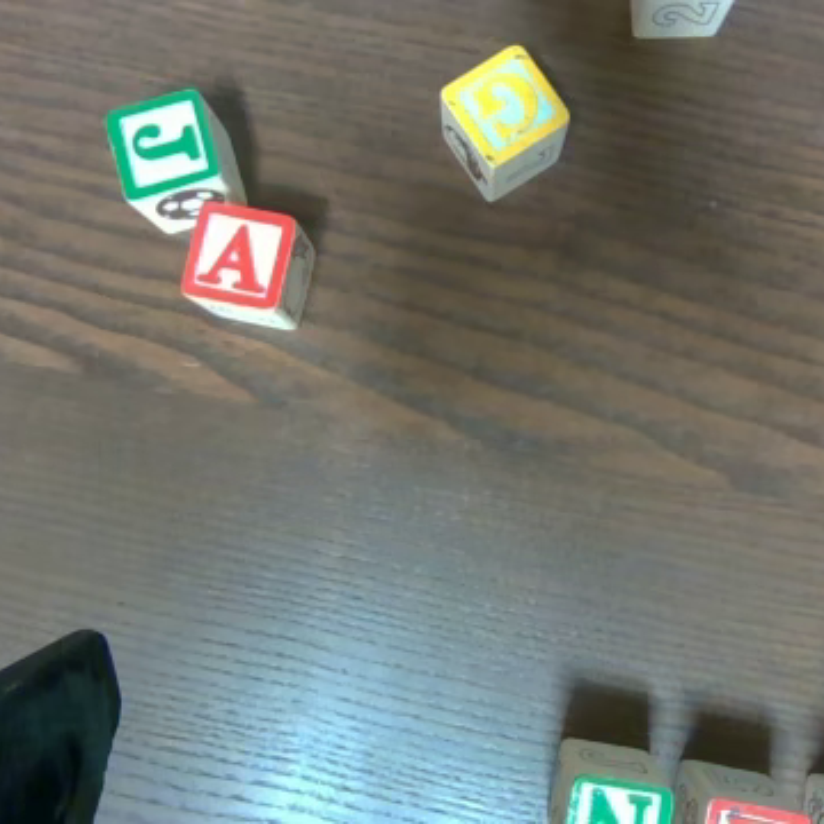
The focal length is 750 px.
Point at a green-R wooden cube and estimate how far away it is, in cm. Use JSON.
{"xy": [168, 133], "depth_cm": 22.6}
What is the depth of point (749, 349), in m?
0.251
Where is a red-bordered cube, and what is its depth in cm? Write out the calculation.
Pixel: (248, 266)
Endpoints: (191, 252), (309, 278)
Apparent size = √((309 − 191)² + (278 − 252)²) = 121 px
Actual size ≈ 3.6 cm
Depth = focal length × actual size ÷ apparent size = 750 × 3.6 ÷ 121 = 22.3 cm
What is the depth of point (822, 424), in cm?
24.9
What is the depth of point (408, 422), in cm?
25.0
